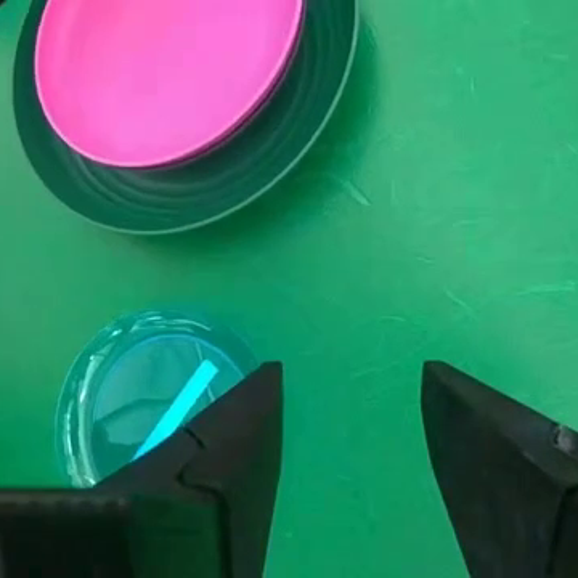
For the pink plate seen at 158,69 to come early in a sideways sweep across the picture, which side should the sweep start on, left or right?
Left.
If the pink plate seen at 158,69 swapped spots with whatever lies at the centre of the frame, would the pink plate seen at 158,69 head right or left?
Right.
